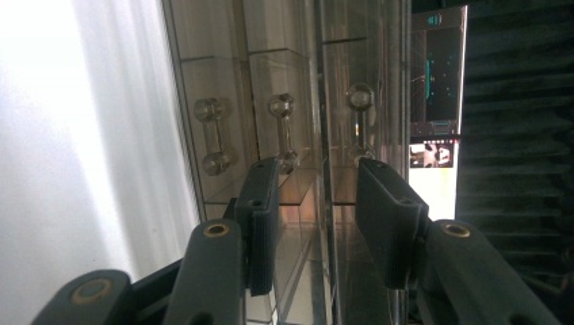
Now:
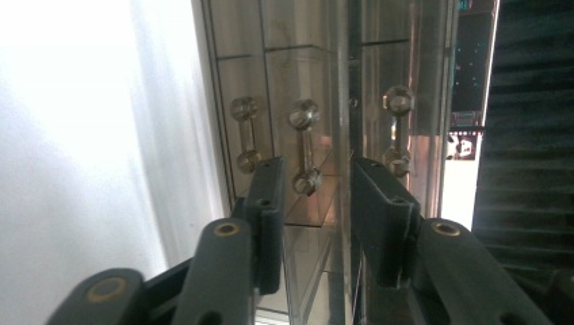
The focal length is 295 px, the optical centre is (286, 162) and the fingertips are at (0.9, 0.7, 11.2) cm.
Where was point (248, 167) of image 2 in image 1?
[214, 169]
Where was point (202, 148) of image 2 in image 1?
[168, 152]
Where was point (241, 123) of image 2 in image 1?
[205, 125]
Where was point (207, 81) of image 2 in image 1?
[171, 84]
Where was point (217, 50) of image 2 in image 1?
[180, 52]
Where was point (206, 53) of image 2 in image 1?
[169, 56]
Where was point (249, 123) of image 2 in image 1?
[214, 125]
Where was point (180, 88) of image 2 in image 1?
[141, 89]
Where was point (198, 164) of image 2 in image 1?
[164, 169]
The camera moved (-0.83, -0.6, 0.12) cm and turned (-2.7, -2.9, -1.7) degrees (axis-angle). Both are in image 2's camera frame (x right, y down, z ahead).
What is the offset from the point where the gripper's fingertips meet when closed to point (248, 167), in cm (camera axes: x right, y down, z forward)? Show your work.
Same point in image 1: (214, 169)
Lens distortion: small
Corrected for the turn = (214, 169) rotated by (2.7, 2.9, 1.7) degrees = (230, 153)
Shift in x = 230 - 248 = -18 px
Pixels from centre = 230 - 286 = -56 px
Depth = (focal length * move right - pixels from centre * move ahead) / shift = (295 * (-0.83) - (-56) * 0.12) / (-18) = (-244.85 - (-6.72)) / (-18) = -238.13 / (-18) = 13.2 cm
Right of the camera = (x - centre x) * depth / focal length = (248 - 286) * 13.2 / 295 = -1.7 cm
Down from the camera = (y - centre y) * depth / focal length = (167 - 162) * 13.2 / 295 = 0.2 cm
From the fingertips = (right, down, depth) - fingertips = (-1.7, 0.2, 13.2) - (0.9, 0.7, 11.2) = (-2.6, -0.5, 2.0) cm
Between the fingers? no
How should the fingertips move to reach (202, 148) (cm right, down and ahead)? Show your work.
Same point in image 1: (168, 152)
Lens distortion: small
Corrected for the turn = (168, 152) rotated by (2.7, 2.9, 1.7) degrees = (185, 135)
Shift in x = 185 - 202 = -17 px
Pixels from centre = 185 - 286 = -101 px
Depth = (focal length * move right - pixels from centre * move ahead) / shift = (295 * (-0.83) - (-101) * 0.12) / (-17) = (-244.85 - (-12.12)) / (-17) = -232.73 / (-17) = 13.7 cm
Right of the camera = (x - centre x) * depth / focal length = (202 - 286) * 13.7 / 295 = -3.9 cm
Down from the camera = (y - centre y) * depth / focal length = (148 - 162) * 13.7 / 295 = -0.7 cm
From the fingertips = (right, down, depth) - fingertips = (-3.9, -0.7, 13.7) - (0.9, 0.7, 11.2) = (-4.8, -1.4, 2.5) cm
Between the fingers? no
